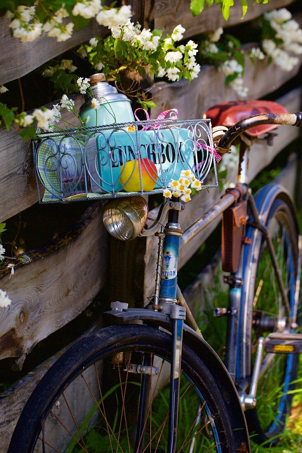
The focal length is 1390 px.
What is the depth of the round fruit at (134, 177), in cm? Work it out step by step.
Edges: (120, 175), (157, 175)
Physical size ≈ 7.1 cm
Size in pixels = 157 − 120 = 37 px
Depth = focal length × physical size / size in pixels = 1390 × 7.1 / 37 = 266.7 cm
